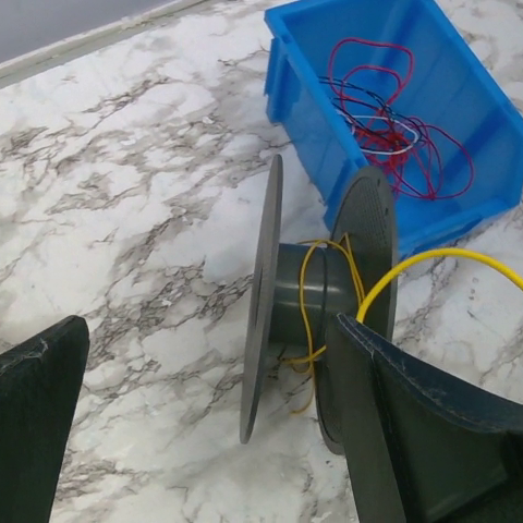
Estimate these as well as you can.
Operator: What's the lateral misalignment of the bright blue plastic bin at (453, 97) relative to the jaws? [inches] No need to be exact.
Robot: 8 to the right
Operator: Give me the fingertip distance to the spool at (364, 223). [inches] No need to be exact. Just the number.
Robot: 8
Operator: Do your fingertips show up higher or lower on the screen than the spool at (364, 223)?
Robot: lower
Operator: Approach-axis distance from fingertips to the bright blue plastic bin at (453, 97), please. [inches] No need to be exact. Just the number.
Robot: 12
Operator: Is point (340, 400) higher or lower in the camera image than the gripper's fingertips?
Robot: lower
